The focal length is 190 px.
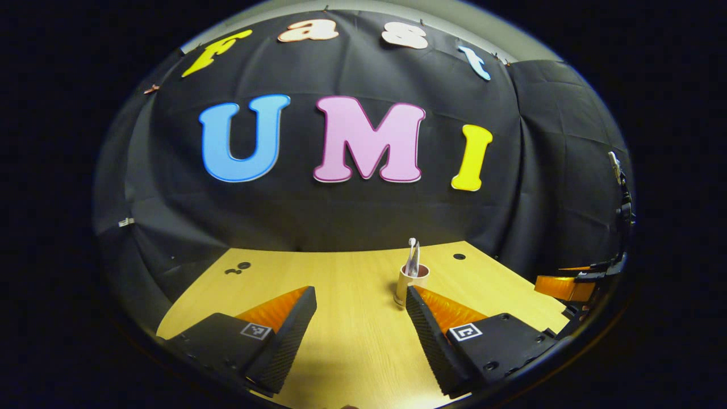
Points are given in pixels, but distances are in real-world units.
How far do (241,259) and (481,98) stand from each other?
122.0cm

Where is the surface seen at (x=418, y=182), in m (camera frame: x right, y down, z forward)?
(0.200, -0.108, 0.610)

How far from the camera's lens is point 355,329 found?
32.4 cm

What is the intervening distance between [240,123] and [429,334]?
0.674 meters

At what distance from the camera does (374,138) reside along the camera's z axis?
1.729ft

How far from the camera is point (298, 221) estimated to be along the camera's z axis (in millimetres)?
605

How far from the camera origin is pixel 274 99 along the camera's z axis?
0.422 m

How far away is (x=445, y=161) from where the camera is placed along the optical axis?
0.591 meters

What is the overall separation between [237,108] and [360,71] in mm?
427

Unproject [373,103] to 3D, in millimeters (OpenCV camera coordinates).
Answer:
(37, -375, 483)

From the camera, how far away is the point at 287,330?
7.1cm

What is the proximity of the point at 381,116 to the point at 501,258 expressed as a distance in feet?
3.241

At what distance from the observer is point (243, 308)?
33.0 centimetres

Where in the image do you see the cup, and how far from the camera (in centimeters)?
(410,280), 37.4 centimeters

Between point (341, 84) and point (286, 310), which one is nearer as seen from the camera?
point (286, 310)

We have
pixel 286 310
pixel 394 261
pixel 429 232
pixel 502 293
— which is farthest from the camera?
pixel 429 232

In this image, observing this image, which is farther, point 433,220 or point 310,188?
point 433,220

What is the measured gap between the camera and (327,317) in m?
0.355
